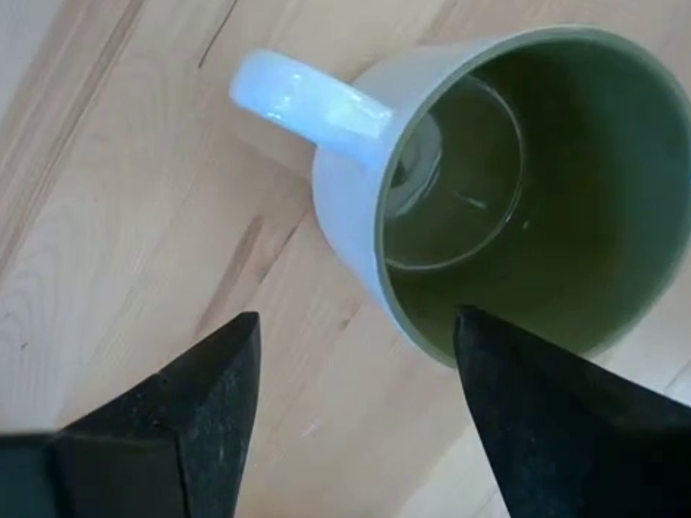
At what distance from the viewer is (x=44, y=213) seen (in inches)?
7.13

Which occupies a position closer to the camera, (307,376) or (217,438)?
(217,438)

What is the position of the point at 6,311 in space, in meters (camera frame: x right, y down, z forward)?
(-0.143, 0.022, 0.189)

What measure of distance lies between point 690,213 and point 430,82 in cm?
8.4

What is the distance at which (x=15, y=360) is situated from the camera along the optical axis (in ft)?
0.644

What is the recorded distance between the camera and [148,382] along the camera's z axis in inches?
2.76

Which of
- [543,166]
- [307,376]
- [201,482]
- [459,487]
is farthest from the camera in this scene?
[459,487]

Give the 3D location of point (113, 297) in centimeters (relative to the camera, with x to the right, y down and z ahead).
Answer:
(-10.0, 1.6, 19.8)

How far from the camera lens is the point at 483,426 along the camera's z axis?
93 mm

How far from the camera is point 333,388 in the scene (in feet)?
0.781

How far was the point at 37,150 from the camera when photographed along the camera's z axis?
17.4 cm

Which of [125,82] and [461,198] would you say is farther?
[461,198]

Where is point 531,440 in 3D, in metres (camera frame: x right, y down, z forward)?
(0.029, 0.029, 0.077)

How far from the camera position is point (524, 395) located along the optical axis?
0.079 m

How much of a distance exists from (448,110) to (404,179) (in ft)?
0.108

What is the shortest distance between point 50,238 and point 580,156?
0.670 ft

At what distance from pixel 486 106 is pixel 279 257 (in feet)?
0.351

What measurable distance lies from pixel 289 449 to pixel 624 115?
20.4cm

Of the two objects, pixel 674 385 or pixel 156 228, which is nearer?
pixel 156 228

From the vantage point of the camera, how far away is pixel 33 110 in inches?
6.67

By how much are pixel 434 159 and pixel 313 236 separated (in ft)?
0.203

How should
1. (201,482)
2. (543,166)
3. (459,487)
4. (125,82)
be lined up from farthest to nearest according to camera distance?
(459,487)
(543,166)
(125,82)
(201,482)

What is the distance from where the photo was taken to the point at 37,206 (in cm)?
18.0
